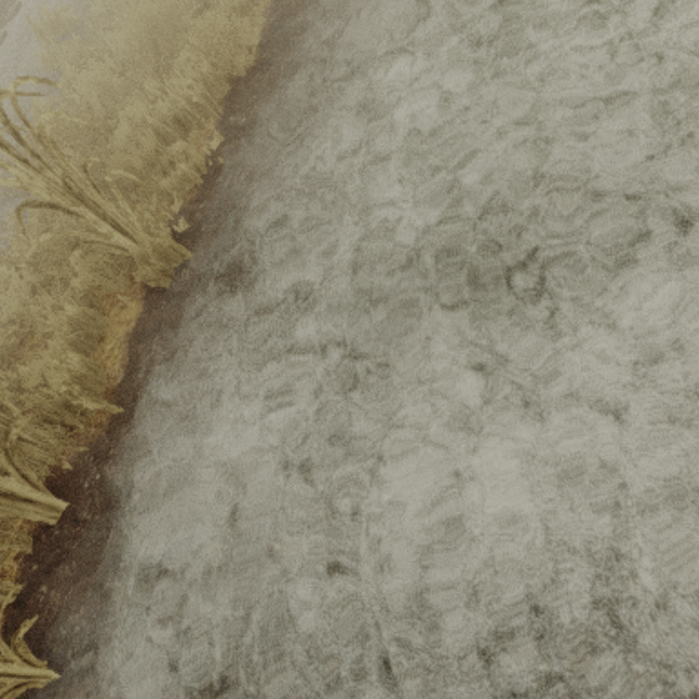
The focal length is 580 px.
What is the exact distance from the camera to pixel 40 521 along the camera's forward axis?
371 centimetres

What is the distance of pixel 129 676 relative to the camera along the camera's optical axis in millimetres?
2885

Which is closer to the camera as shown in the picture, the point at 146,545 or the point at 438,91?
the point at 146,545

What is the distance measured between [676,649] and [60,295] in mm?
4632

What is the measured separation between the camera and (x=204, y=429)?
3.46m

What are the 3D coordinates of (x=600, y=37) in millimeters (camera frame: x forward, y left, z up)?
(3446, -1401, 1770)

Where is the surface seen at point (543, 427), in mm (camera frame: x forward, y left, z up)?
(2532, -806, -331)

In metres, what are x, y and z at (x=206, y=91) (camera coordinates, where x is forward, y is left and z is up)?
(4.88, 1.24, 2.20)

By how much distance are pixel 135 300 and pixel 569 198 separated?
3120 millimetres

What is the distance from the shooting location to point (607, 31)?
3438mm

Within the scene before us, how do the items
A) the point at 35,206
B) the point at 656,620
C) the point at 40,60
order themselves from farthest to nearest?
1. the point at 40,60
2. the point at 35,206
3. the point at 656,620

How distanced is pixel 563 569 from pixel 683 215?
163 centimetres

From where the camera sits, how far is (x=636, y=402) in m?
2.42

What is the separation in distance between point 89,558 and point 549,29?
167 inches

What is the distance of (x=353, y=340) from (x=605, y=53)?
6.95ft

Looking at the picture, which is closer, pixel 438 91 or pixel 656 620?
pixel 656 620

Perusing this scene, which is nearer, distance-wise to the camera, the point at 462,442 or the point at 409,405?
the point at 462,442

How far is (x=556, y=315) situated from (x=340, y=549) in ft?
4.82

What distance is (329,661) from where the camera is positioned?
2.47m

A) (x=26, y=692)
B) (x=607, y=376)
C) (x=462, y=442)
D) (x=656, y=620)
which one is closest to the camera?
(x=656, y=620)

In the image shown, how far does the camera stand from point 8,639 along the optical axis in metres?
3.35

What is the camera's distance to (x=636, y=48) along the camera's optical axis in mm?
3286

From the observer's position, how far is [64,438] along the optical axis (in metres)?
4.02
